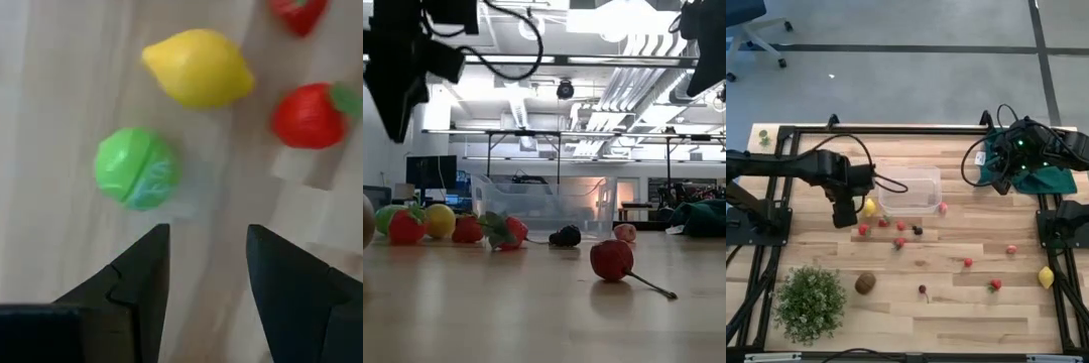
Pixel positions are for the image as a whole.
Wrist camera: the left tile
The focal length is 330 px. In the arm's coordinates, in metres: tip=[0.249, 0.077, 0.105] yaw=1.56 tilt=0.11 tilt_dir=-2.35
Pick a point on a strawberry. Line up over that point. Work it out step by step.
Strawberry: at (310, 115)
Spot straight below the gripper: (214, 167)
Gap right in the picture: about 0.052 m
Gap up in the picture: about 0.037 m
Picture right, in the arm's axes = (cos(yaw), sin(yaw)) = (cos(1.56), sin(1.56)) = (0.011, 1.000)
Picture up, in the arm's axes = (-sin(yaw), cos(yaw)) = (-1.000, 0.011)
Move = gap right * picture right + gap up * picture up = 0.052 * (0.011, 1.000) + 0.037 * (-1.000, 0.011) = (-0.036, 0.052) m
New position = tip + move = (0.249, 0.077) + (-0.036, 0.052) = (0.213, 0.129) m
Length of the move = sqrt((-0.036)^2 + 0.052^2) = 0.063 m
Lined up already (within 0.02 m)? 0.063 >= 0.02, so no
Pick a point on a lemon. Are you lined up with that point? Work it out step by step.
Lemon: at (199, 69)
Spot straight below the gripper: (214, 167)
Gap right in the picture: about -0.010 m
Gap up in the picture: about 0.061 m
Picture right, in the arm's axes = (cos(yaw), sin(yaw)) = (cos(1.56), sin(1.56)) = (0.011, 1.000)
Picture up, in the arm's axes = (-sin(yaw), cos(yaw)) = (-1.000, 0.011)
Move = gap right * picture right + gap up * picture up = -0.010 * (0.011, 1.000) + 0.061 * (-1.000, 0.011) = (-0.061, -0.009) m
New position = tip + move = (0.249, 0.077) + (-0.061, -0.009) = (0.188, 0.068) m
Length of the move = sqrt((-0.061)^2 + (-0.009)^2) = 0.062 m
Lined up (within 0.02 m)? 0.062 >= 0.02, so no
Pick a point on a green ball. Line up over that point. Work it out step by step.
Green ball: at (136, 167)
Spot straight below the gripper: (214, 167)
Gap right in the picture: about -0.044 m
Gap up in the picture: about 0.008 m
Picture right, in the arm's axes = (cos(yaw), sin(yaw)) = (cos(1.56), sin(1.56)) = (0.011, 1.000)
Picture up, in the arm's axes = (-sin(yaw), cos(yaw)) = (-1.000, 0.011)
Move = gap right * picture right + gap up * picture up = -0.044 * (0.011, 1.000) + 0.008 * (-1.000, 0.011) = (-0.008, -0.044) m
New position = tip + move = (0.249, 0.077) + (-0.008, -0.044) = (0.241, 0.033) m
Length of the move = sqrt((-0.008)^2 + (-0.044)^2) = 0.045 m
Lined up already (within 0.02 m)? 0.045 >= 0.02, so no
